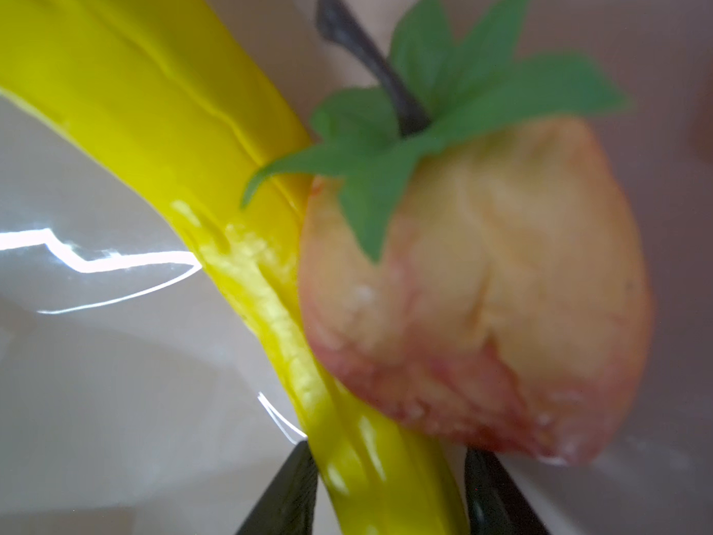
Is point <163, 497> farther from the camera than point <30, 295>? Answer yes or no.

yes

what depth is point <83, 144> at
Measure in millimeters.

63

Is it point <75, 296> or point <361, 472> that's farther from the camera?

point <75, 296>

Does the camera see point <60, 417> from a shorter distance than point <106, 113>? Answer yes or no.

no

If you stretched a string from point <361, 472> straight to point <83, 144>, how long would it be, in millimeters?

78

